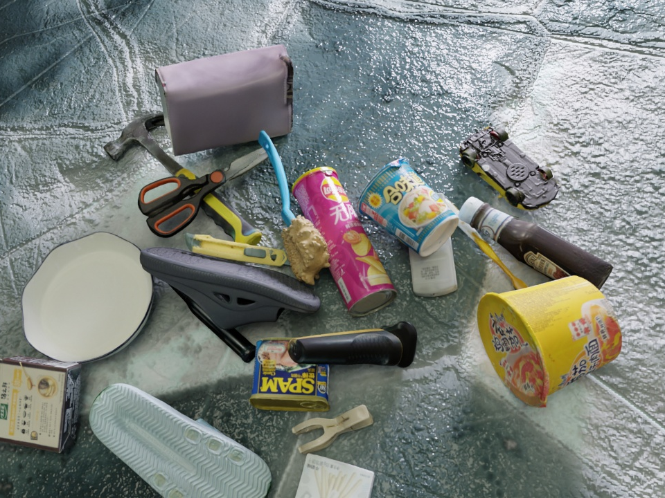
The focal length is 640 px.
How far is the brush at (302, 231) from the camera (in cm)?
90.5
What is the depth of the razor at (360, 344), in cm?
80.0
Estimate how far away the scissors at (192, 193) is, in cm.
96.2
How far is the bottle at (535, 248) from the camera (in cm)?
82.5
